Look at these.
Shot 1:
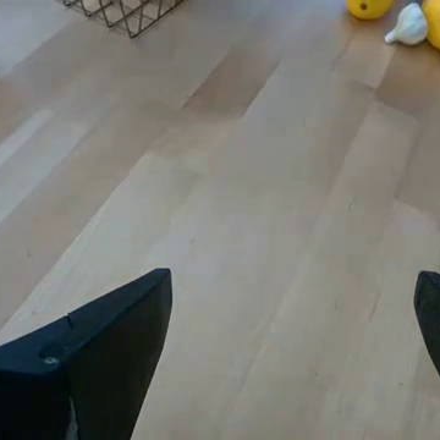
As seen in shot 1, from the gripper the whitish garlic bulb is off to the right.
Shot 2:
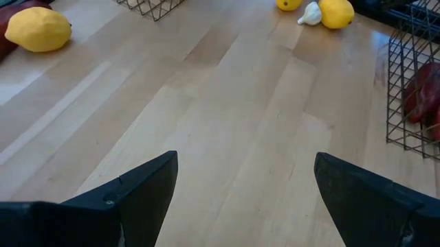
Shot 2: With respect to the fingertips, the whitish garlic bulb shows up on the right side of the frame.
